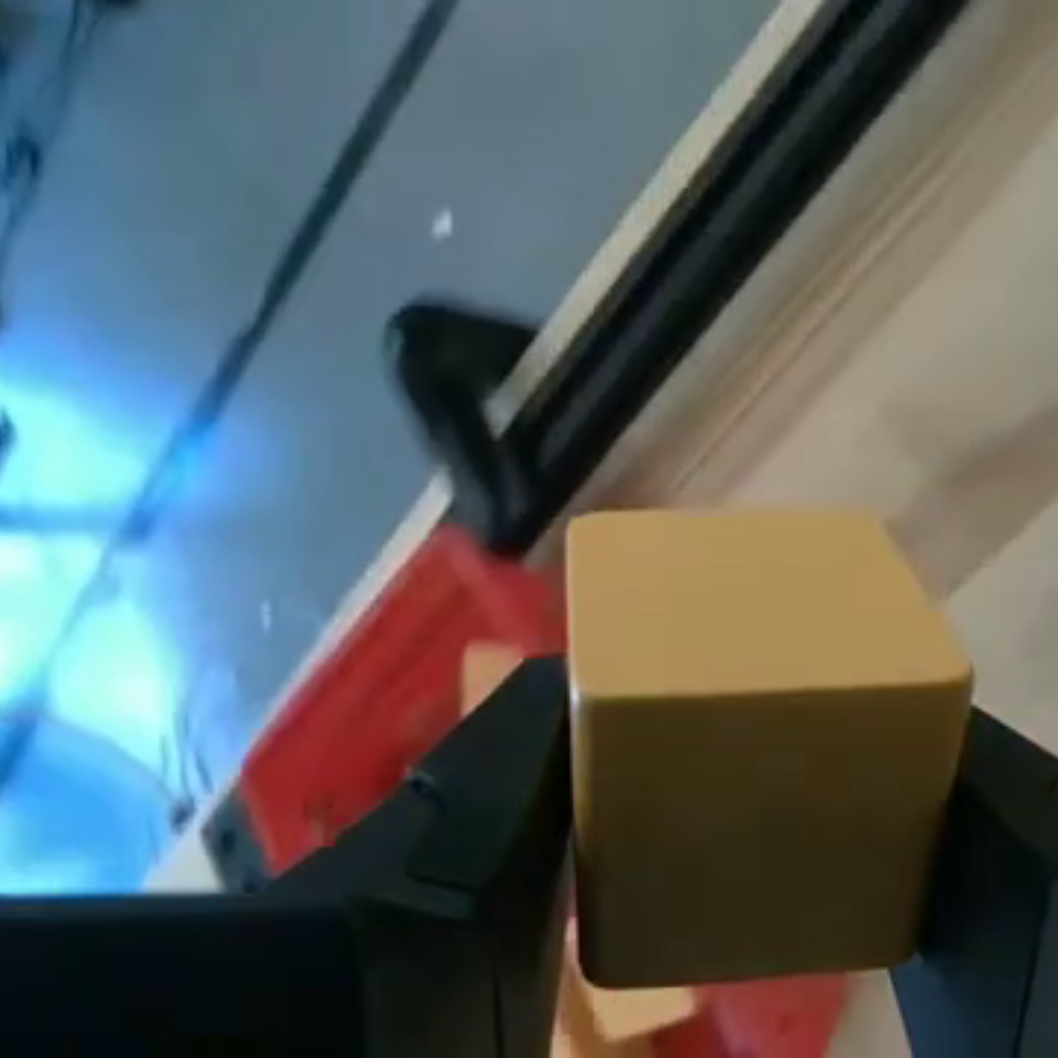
Ignore everything else; how wide is the orange block at (762, 730)? Answer in a sentence.
The true width of the orange block at (762, 730) is 3.0 centimetres.
Compute the real length of the orange block at (762, 730). Answer in a sentence.
At full length, the orange block at (762, 730) measures close to 4.3 centimetres.
